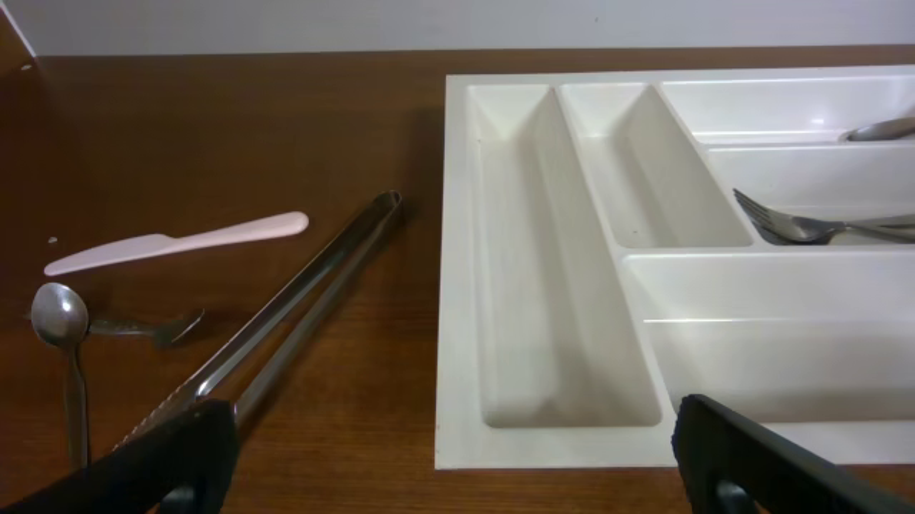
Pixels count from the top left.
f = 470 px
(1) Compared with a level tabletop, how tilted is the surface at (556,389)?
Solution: 1 degree
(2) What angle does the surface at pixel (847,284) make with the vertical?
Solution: 7 degrees
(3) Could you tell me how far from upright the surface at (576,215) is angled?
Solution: 12 degrees
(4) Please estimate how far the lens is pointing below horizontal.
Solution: 46 degrees
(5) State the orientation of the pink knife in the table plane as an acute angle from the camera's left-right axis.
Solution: 12 degrees
